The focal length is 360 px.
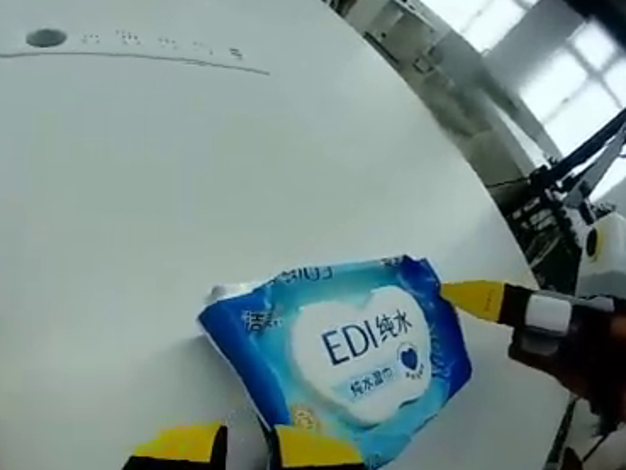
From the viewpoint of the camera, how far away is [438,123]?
27.34 inches

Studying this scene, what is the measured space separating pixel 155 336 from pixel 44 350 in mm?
57

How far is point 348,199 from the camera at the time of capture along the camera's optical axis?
0.33 metres

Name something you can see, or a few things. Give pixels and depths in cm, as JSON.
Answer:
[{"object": "large white table", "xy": [114, 192], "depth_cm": 19.2}, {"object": "soft blue-and-white wet-wipe pack", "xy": [355, 348], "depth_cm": 18.4}]

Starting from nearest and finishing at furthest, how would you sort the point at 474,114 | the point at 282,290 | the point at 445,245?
the point at 282,290
the point at 445,245
the point at 474,114

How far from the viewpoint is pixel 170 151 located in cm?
23.6

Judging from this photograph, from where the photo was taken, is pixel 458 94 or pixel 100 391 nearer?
pixel 100 391

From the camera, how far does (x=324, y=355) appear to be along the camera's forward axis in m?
0.17

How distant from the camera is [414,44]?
11.339 feet

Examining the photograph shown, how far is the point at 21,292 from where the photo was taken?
130 mm

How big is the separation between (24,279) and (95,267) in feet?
0.13

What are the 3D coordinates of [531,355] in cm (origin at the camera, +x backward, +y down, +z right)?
(-20.8, 7.9, 15.8)

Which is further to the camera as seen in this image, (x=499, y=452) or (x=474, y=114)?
(x=474, y=114)

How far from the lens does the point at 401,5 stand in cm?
324.4

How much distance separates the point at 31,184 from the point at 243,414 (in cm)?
18.0

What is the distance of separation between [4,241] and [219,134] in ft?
0.60

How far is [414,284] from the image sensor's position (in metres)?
0.25

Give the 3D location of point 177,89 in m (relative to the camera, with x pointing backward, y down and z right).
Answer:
(-0.280, -0.131, -0.114)
